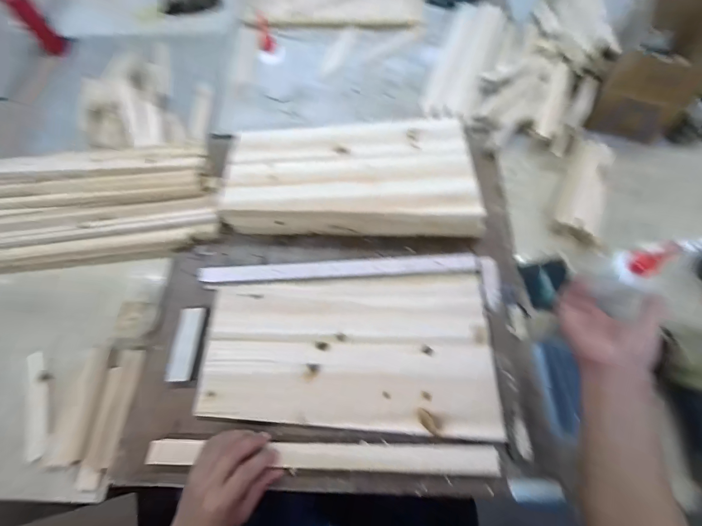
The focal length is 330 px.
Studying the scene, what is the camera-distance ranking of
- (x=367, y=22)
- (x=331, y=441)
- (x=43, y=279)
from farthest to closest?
(x=367, y=22), (x=43, y=279), (x=331, y=441)

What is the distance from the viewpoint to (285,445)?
1.438 ft

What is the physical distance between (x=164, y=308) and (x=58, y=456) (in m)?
0.236

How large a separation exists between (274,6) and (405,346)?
87.8cm

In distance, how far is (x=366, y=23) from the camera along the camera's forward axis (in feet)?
2.713

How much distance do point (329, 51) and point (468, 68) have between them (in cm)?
31.7

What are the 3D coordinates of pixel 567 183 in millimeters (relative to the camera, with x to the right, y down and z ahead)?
(390, -143, 597)

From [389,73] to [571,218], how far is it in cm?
49.6

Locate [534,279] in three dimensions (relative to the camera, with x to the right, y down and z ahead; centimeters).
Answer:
(29.6, 2.7, 53.5)

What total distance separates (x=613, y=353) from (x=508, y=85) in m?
0.565

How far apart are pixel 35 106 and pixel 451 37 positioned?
99.6cm

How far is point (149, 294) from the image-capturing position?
0.564 metres

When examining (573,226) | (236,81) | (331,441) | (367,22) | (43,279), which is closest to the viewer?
(331,441)

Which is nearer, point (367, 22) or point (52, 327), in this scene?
point (52, 327)

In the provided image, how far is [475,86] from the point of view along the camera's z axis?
713 millimetres

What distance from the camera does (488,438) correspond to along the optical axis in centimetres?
43.8

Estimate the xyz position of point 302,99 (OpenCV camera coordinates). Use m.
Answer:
(-0.108, -0.366, 0.742)

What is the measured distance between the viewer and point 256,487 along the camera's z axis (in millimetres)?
415

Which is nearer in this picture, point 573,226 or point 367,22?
point 573,226

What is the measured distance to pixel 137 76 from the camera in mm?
724

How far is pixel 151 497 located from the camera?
700mm

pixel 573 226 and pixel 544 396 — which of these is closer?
pixel 544 396

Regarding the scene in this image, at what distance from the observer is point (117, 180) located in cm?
62.5
